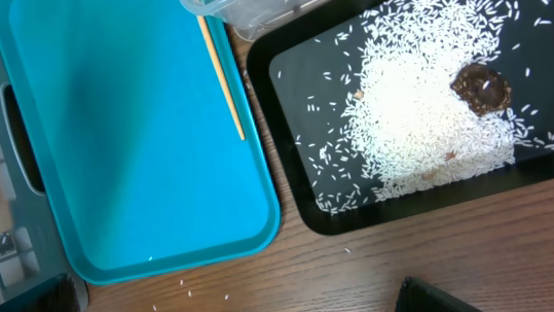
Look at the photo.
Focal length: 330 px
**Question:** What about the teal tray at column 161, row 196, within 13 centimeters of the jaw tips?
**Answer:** no

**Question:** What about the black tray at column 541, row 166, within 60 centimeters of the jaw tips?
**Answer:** yes

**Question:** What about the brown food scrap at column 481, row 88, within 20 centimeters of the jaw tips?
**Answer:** no

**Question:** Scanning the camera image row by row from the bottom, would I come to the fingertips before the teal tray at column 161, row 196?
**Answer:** yes

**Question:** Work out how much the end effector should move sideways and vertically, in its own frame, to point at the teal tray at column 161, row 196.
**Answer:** 8.9 centimeters to the left / 12.0 centimeters down

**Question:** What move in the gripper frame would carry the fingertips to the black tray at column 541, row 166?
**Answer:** 23.6 centimeters to the right / 3.2 centimeters down / 16.4 centimeters forward

